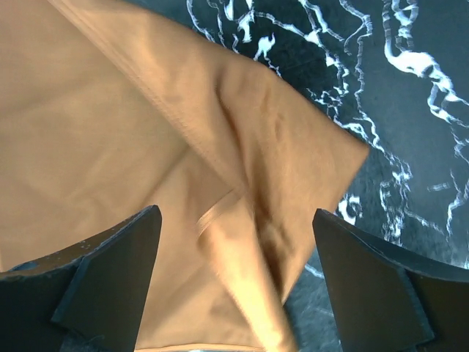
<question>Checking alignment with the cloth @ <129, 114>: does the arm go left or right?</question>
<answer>Hmm, left.</answer>
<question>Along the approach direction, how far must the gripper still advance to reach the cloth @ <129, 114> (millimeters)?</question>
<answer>About 109 mm, forward only.</answer>
